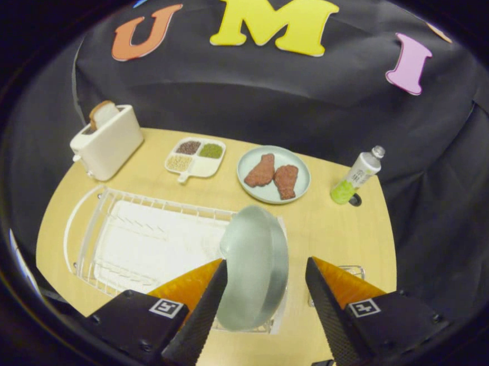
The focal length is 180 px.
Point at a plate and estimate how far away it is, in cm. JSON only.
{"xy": [266, 194], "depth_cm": 45.1}
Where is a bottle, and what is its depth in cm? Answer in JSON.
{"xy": [368, 166], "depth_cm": 34.5}
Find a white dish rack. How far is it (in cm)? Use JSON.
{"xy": [152, 237], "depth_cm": 31.4}
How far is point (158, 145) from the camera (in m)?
0.485
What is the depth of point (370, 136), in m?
0.564
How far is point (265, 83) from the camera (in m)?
0.441
